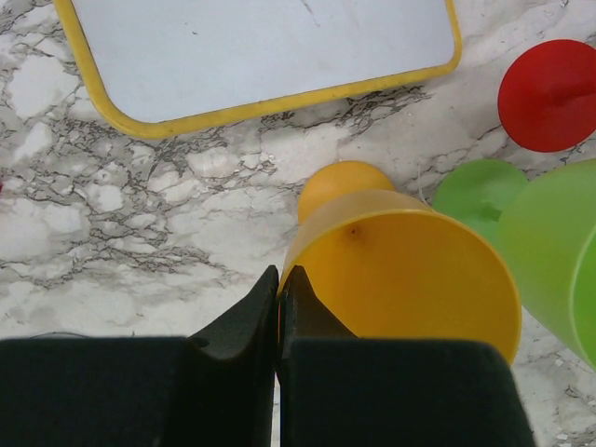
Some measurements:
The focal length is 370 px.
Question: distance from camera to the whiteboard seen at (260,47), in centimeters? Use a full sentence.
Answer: From where the picture was taken, the whiteboard seen at (260,47) is about 16.3 centimeters away.

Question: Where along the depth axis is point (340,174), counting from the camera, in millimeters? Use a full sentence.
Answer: In camera coordinates, point (340,174) has a depth of 264 millimeters.

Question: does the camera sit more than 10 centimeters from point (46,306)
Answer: yep

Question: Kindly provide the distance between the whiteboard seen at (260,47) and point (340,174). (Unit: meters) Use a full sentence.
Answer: The straight-line distance between the whiteboard seen at (260,47) and point (340,174) is 0.119 meters.

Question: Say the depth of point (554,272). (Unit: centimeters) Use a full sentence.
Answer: Looking through the camera, point (554,272) is about 11.9 centimeters away.

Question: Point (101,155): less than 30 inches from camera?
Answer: yep

